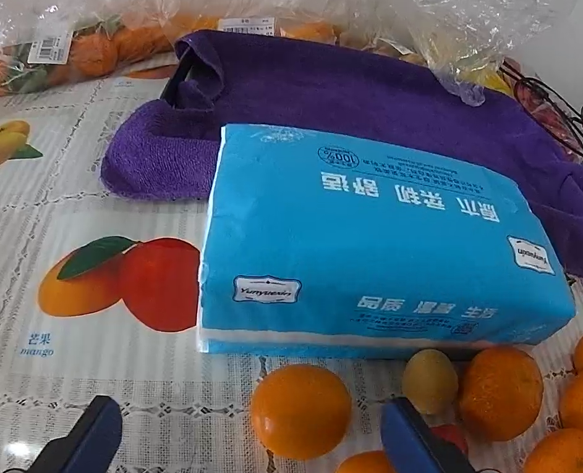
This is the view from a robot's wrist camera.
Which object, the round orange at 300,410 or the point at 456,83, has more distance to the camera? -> The point at 456,83.
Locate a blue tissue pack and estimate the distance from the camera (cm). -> 376,242, 12.0 centimeters
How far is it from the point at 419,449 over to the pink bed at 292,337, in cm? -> I'd need a view that shows the pink bed, and this one doesn't.
